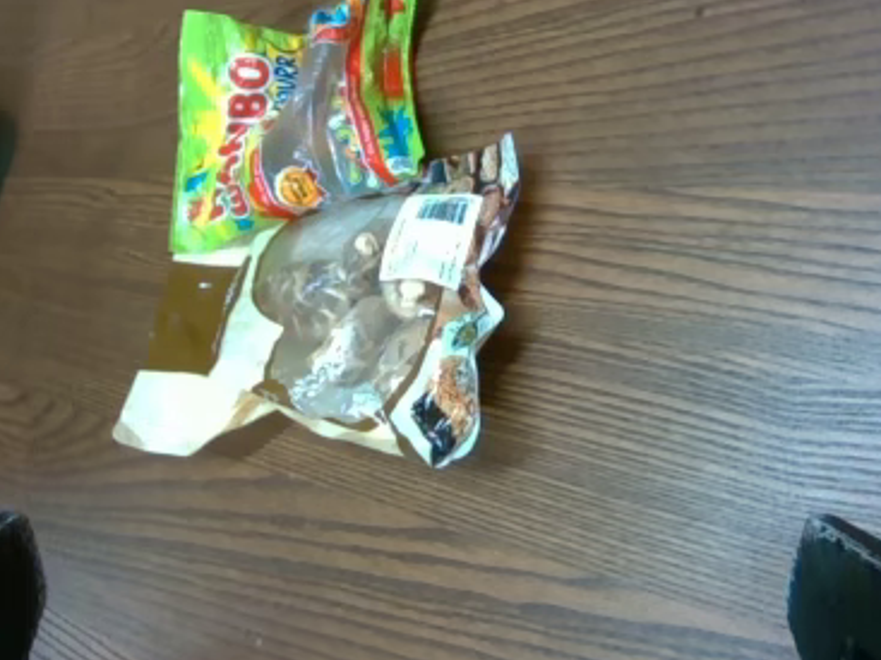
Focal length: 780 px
| claw tip to the white barcode label @ (430, 238) distance | 26 cm |
